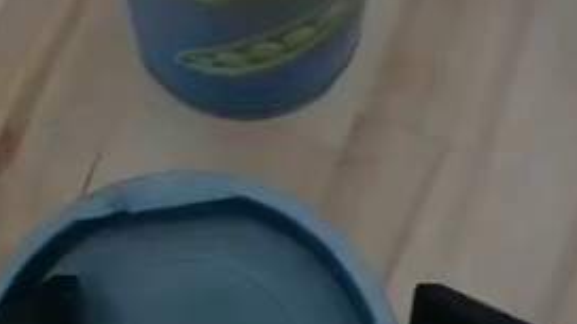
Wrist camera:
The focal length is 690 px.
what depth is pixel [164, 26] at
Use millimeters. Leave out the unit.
154
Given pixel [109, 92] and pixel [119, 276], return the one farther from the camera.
pixel [109, 92]
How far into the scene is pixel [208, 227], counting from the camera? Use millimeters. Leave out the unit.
103
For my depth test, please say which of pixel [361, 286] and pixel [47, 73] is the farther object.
pixel [47, 73]
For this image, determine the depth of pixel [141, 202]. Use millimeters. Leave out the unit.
100
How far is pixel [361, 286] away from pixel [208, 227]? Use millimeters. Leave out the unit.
24
